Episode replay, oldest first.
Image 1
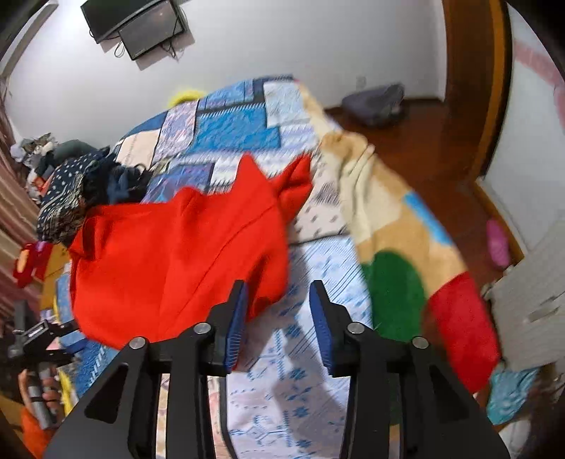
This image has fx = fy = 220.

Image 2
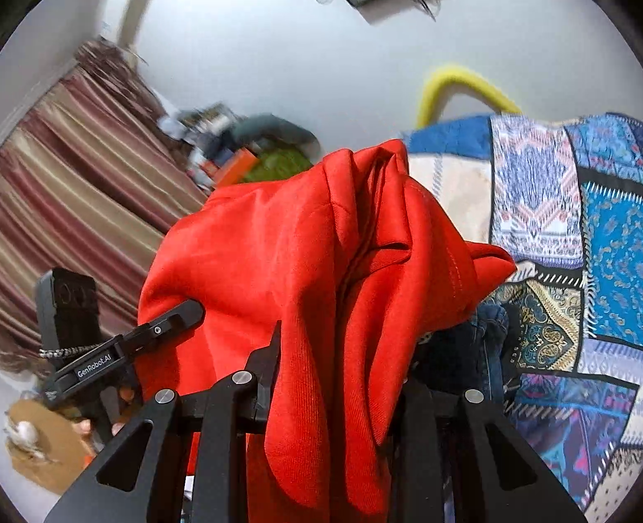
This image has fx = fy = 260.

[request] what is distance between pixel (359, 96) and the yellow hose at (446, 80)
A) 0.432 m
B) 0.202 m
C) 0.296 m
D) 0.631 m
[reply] A
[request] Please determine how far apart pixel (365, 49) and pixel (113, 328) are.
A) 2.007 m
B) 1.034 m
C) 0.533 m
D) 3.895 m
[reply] A
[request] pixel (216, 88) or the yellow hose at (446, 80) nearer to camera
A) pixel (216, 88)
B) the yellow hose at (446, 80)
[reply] B
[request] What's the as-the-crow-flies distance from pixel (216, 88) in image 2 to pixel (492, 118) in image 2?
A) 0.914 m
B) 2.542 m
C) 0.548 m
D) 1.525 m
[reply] D
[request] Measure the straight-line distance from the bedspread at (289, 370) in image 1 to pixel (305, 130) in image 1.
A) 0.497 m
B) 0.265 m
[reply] A
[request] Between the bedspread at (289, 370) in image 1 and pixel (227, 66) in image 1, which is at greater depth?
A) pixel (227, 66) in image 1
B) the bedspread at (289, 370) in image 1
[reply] A
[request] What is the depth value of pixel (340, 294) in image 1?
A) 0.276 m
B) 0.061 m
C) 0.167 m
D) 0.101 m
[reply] C
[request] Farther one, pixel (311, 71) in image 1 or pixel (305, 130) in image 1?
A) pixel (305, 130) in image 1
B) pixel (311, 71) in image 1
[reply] B
